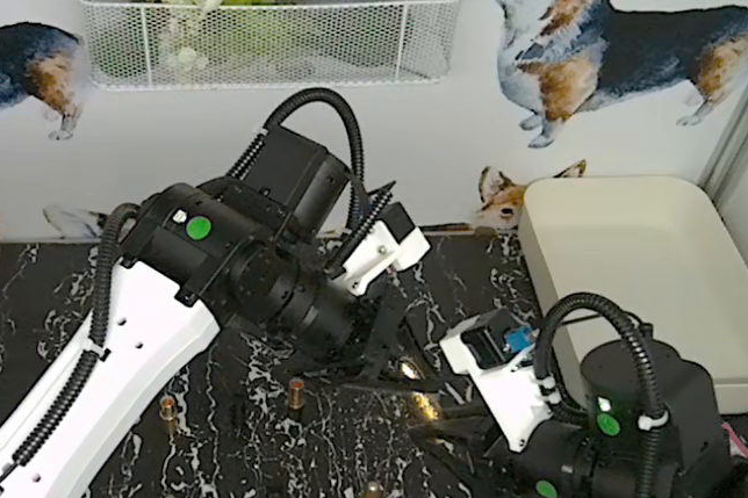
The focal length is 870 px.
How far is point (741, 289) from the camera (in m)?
1.098
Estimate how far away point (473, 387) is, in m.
0.599
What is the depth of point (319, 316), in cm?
60.9
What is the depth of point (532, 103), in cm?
111.7
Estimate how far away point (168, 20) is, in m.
0.893
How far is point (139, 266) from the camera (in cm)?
51.8
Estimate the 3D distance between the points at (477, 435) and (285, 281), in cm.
17.5
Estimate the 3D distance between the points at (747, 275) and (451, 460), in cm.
65.9
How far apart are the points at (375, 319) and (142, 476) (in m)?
0.483
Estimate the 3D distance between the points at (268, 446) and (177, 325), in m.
0.550
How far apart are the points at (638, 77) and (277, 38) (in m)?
0.505
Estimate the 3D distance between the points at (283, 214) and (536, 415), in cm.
22.7
